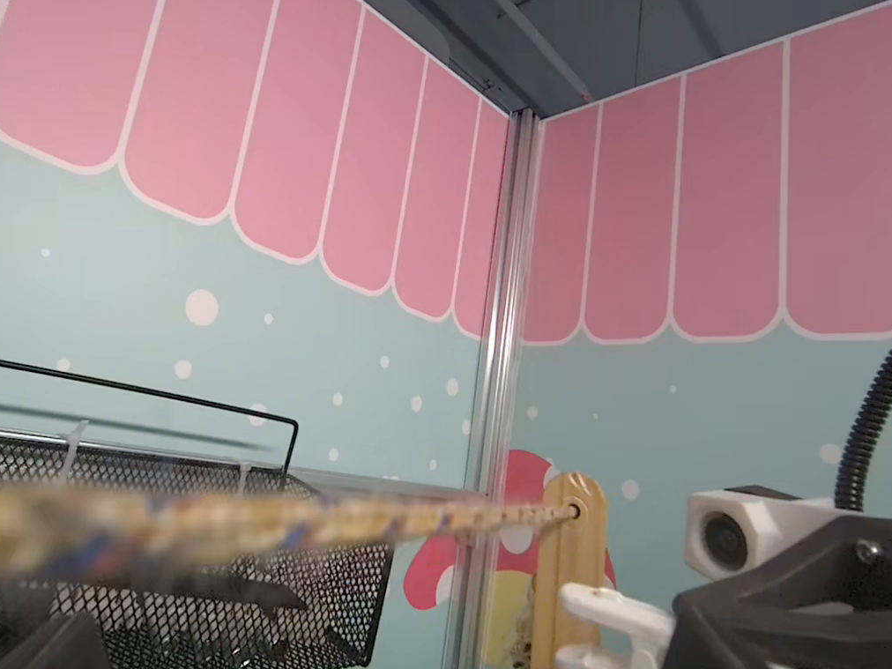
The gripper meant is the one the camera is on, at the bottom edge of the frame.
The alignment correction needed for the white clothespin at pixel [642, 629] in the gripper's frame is 3.0 inches right and 2.5 inches down.
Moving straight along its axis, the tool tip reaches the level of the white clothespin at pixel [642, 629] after 2.0 inches.
